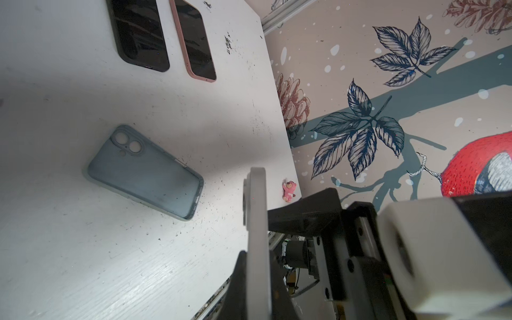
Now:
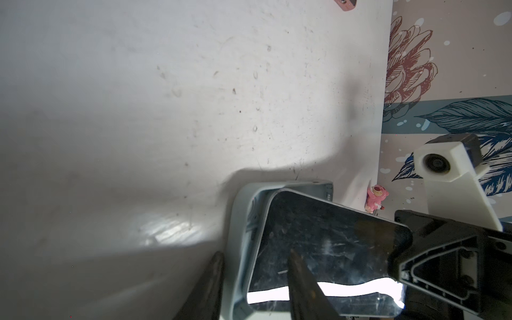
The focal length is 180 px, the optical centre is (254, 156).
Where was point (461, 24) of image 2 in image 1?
[311, 74]
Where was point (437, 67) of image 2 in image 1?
[308, 98]
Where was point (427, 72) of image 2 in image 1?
[305, 102]
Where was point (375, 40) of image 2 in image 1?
[255, 91]
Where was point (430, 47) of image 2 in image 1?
[301, 88]
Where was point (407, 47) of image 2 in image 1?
[290, 90]
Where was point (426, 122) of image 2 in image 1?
[315, 133]
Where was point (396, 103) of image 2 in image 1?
[296, 125]
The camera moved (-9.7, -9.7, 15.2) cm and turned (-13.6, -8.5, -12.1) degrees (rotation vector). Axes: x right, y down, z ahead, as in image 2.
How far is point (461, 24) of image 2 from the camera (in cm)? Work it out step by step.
Same point in image 1: (311, 74)
Lens distortion: small, but non-square pixels can throw off triangulation
Depth by eye: about 42.6 cm
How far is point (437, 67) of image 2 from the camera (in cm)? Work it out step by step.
Same point in image 1: (308, 98)
Lens distortion: small, but non-square pixels can throw off triangulation
Depth by eye: about 46.4 cm
